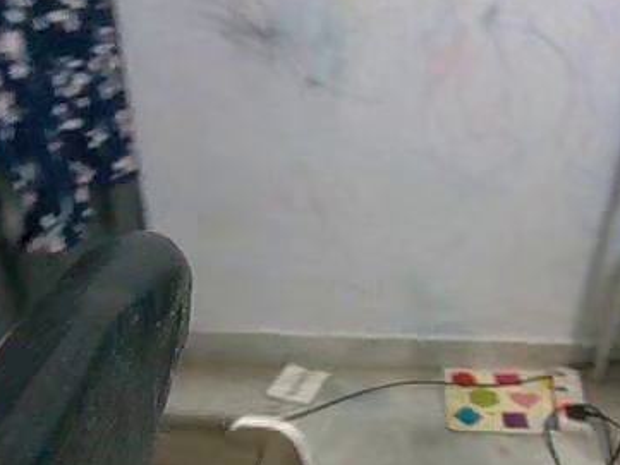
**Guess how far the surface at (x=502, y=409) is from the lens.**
131 cm

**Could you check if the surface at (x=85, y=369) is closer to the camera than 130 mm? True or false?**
true

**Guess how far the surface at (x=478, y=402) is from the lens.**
133 cm

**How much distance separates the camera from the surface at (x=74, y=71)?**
99 cm

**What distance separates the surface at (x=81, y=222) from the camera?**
87 cm

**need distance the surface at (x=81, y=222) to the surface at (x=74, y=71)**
25 cm

